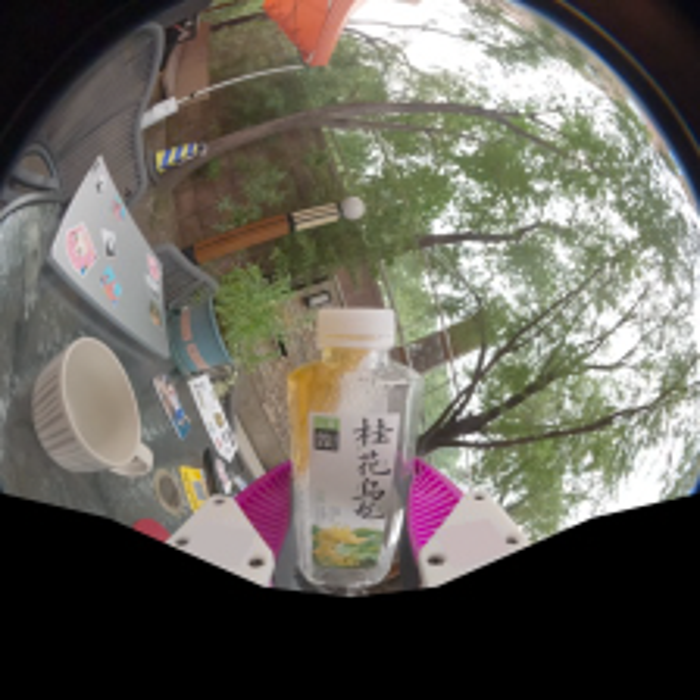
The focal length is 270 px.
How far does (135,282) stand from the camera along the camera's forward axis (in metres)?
0.36

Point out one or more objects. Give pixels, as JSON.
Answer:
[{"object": "bench", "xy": [114, 95]}, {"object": "cup", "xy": [95, 407]}, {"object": "bottle", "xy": [345, 464]}]

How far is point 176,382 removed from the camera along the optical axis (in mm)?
453

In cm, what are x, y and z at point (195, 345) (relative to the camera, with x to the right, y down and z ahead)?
(-30.0, -0.6, 46.4)

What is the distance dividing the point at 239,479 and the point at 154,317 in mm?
381

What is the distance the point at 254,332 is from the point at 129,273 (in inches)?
11.10

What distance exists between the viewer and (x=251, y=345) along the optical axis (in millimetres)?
528

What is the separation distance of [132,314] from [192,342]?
147 mm

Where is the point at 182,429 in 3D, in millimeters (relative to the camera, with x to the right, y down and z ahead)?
(-302, 145, 404)

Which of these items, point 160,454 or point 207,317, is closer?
point 160,454

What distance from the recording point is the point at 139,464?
0.562ft

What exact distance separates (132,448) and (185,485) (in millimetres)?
229

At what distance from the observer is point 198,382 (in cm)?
57.5

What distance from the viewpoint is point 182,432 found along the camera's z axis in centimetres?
39.9

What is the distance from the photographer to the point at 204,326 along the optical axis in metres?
0.47

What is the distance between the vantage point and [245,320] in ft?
1.65
